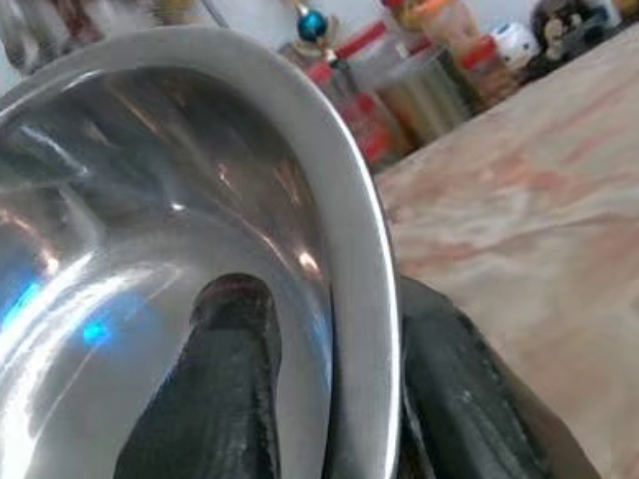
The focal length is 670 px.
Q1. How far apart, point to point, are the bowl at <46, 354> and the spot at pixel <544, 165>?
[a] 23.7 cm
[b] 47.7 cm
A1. b

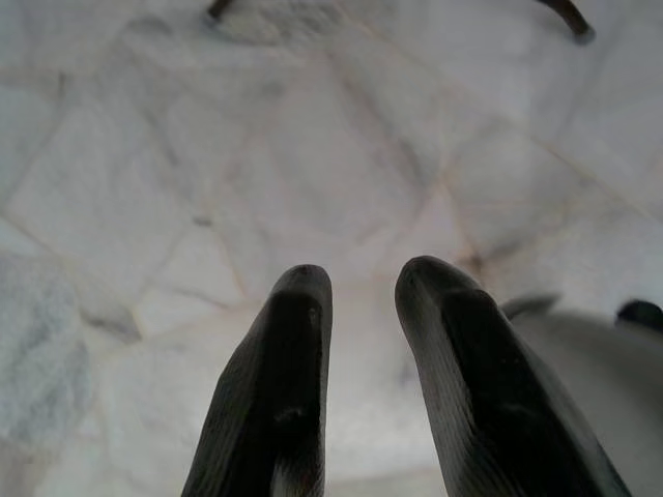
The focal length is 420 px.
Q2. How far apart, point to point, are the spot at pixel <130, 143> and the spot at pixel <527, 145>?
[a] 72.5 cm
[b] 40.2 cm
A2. a

